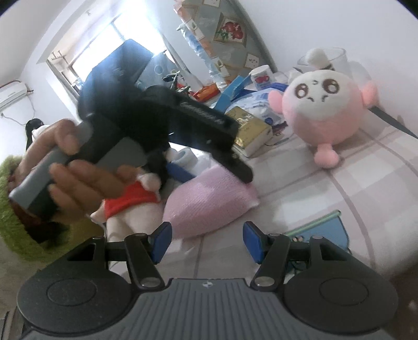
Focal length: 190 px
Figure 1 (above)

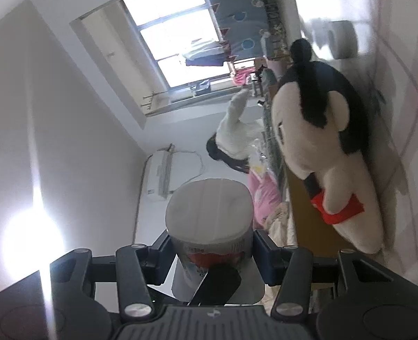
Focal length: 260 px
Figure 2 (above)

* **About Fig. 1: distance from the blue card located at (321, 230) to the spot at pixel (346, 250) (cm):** 2.6
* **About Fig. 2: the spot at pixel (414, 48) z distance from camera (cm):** 9.8
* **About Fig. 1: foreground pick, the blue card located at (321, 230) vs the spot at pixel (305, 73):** blue card located at (321, 230)
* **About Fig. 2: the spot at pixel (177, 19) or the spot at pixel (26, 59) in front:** spot at pixel (26, 59)
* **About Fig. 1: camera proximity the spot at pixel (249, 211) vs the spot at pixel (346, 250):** spot at pixel (346, 250)
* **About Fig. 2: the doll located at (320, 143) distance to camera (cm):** 20.7
